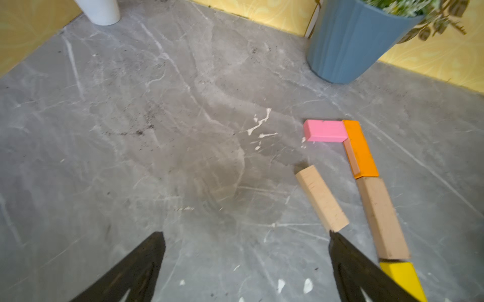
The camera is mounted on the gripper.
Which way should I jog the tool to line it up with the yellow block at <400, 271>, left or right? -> right
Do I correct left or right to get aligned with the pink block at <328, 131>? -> right
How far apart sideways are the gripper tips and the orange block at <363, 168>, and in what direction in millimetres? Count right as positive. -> 167
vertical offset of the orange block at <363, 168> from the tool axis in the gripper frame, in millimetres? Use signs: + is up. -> -44
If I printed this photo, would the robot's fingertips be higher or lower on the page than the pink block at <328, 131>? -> lower
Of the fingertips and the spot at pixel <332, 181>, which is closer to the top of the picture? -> the spot at pixel <332, 181>
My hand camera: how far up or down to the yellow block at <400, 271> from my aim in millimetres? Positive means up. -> -108
